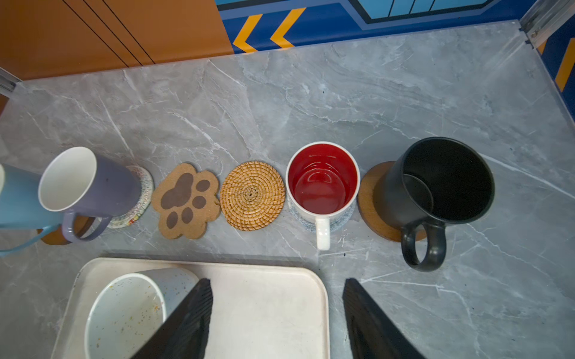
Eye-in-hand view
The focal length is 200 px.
viewer distance to the black cup located at (435, 186) - 26.2 cm
viewer distance to the brown disc located at (369, 198) - 29.0 cm
viewer distance to the surface at (464, 300) - 24.7 cm
viewer distance to the red-inside cup located at (322, 180) - 30.7 cm
viewer distance to the surface at (407, 262) - 23.0 cm
